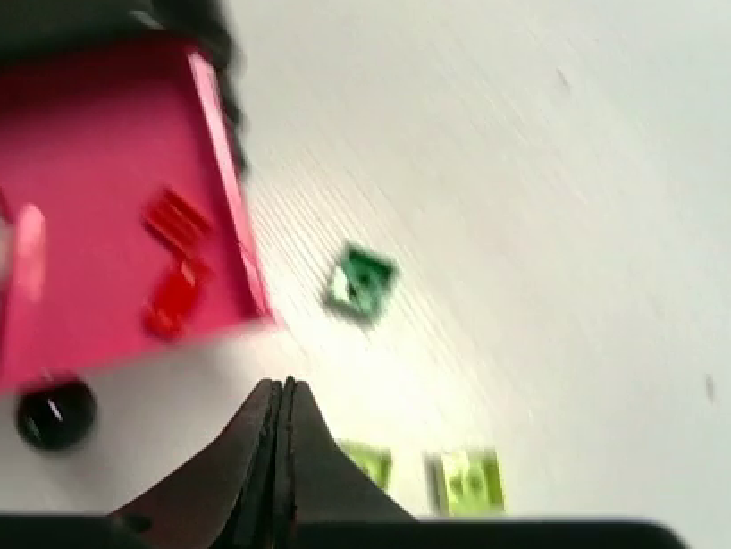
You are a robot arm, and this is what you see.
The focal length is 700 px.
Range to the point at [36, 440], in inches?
approximately 9.4 in
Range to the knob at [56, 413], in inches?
approximately 9.5 in
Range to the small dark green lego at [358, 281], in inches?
approximately 15.7 in
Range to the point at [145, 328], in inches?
approximately 10.7 in
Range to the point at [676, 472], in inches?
approximately 16.2 in
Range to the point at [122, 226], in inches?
approximately 10.7 in
